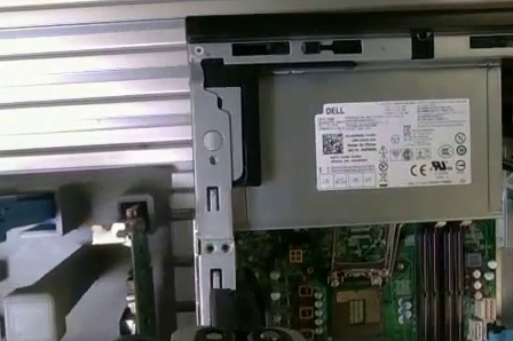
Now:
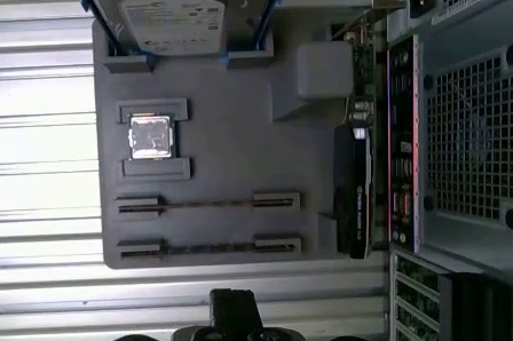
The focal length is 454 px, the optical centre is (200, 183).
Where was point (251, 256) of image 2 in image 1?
out of view
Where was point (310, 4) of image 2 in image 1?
[122, 163]
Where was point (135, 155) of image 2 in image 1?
out of view
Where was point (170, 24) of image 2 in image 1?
out of view
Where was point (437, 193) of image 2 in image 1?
out of view
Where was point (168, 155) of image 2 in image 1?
out of view
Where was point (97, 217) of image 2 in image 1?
out of view
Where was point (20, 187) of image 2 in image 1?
out of view
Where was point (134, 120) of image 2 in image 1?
out of view
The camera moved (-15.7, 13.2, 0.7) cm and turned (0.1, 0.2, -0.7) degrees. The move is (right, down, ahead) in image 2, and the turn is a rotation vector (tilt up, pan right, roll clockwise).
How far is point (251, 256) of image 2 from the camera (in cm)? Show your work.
Same point in image 1: out of view, so can't triangulate
Depth by eye ≈ 37.4 cm
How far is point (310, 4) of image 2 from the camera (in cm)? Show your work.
Same point in image 1: (122, 163)
Lens distortion: small
Without the rotation = (122, 163) rotated by (-0.1, -0.2, 0.7) degrees = (121, 163)
Parallax in x = 121 − 310 = -189 px
Pixels from centre = 121 − 200 = -79 px
Depth = (focal length × move right − pixels from centre × move ahead) ÷ parallax = (454 × (-15.7) − (-79) × 0.7) ÷ (-189) = (-7127.8 − (-55.3)) ÷ (-189) = -7072.5 ÷ (-189) = 37.4 cm
